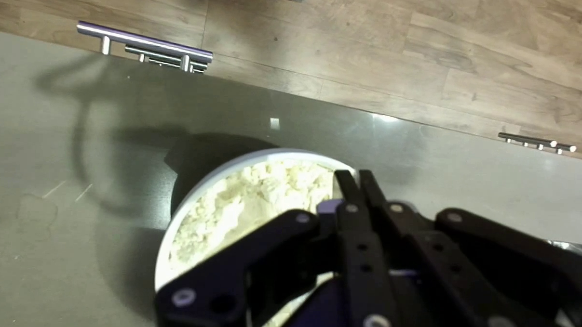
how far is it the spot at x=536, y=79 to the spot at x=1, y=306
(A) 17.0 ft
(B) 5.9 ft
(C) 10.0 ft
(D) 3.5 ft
B

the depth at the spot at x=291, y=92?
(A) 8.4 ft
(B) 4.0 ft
B

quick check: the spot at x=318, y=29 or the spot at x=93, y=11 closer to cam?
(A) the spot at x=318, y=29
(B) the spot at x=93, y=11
B

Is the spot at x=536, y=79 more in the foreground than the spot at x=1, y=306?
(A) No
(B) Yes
A

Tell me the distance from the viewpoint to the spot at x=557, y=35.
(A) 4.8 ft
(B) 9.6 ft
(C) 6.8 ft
A

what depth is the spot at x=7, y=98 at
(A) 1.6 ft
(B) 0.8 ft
B

